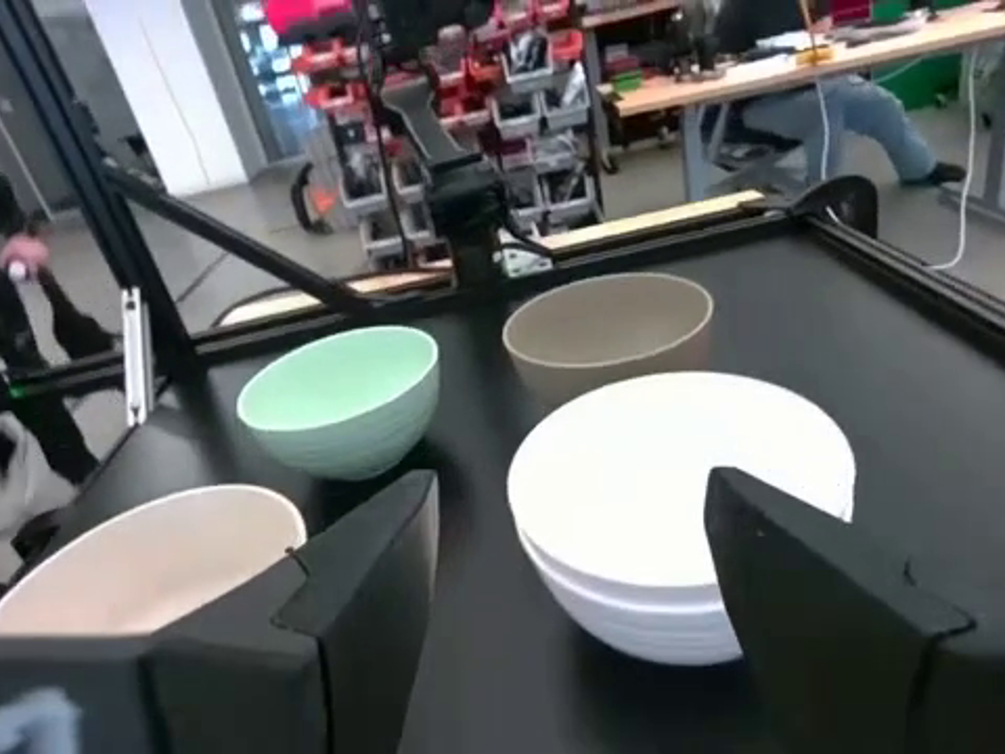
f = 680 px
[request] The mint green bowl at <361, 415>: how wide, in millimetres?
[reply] Approximately 145 millimetres.
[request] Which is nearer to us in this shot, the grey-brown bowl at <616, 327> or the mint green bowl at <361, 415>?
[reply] The mint green bowl.
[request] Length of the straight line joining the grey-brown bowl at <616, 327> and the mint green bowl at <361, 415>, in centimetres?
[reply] Approximately 22.9 centimetres.
